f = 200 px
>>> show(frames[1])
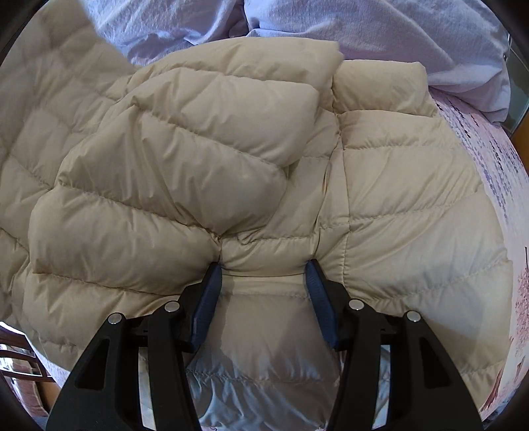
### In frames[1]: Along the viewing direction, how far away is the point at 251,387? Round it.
around 7 centimetres

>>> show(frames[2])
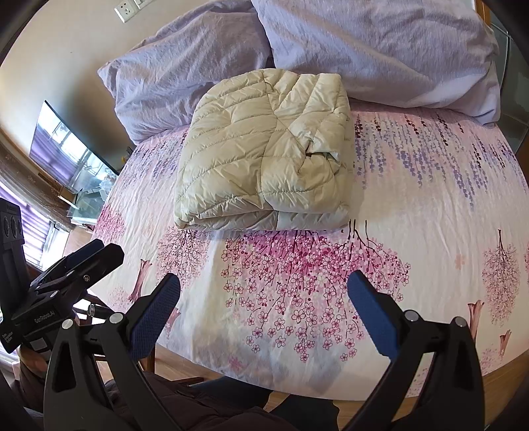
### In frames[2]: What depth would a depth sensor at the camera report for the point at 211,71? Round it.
around 38 centimetres

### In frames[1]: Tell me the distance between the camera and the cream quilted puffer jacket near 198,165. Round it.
around 9 centimetres

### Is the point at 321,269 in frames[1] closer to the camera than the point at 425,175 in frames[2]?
yes

